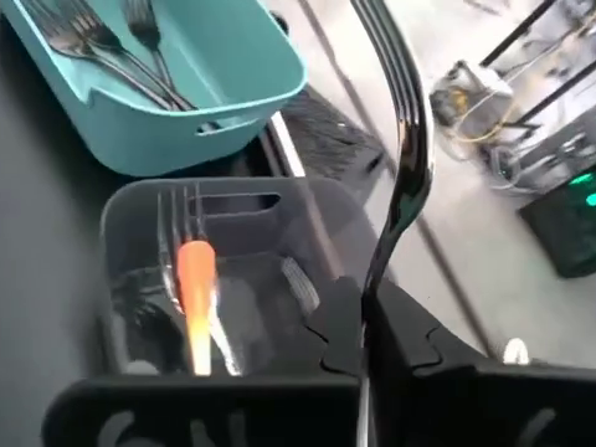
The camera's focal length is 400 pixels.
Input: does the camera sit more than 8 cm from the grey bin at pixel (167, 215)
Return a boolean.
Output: true
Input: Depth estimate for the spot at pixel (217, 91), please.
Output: 33.8 cm
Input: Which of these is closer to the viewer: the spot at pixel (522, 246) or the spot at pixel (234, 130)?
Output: the spot at pixel (234, 130)
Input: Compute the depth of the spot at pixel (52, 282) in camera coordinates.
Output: 21.5 cm
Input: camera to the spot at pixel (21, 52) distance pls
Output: 27.7 cm
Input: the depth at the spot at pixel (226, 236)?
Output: 23.4 cm
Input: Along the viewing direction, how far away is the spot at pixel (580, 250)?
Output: 213.2 cm
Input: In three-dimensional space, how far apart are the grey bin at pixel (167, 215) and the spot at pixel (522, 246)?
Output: 239.1 cm
